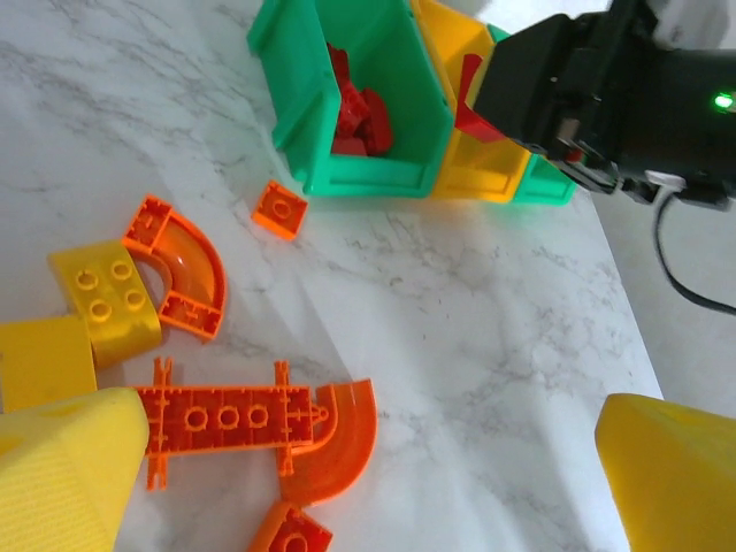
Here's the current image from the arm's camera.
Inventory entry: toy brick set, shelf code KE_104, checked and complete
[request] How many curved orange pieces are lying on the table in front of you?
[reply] Two
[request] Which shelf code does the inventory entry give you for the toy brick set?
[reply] KE_104
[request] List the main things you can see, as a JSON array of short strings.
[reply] ["green bins", "yellow bin", "red bricks", "orange toy pieces", "yellow bricks", "marbled tabletop", "black device with a green light", "yellow gripper fingers"]
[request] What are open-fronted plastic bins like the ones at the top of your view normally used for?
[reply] Storing and sorting small parts
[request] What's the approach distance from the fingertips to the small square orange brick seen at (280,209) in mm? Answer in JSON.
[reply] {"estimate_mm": 224}
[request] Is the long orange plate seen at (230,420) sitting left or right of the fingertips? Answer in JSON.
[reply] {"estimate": "left"}
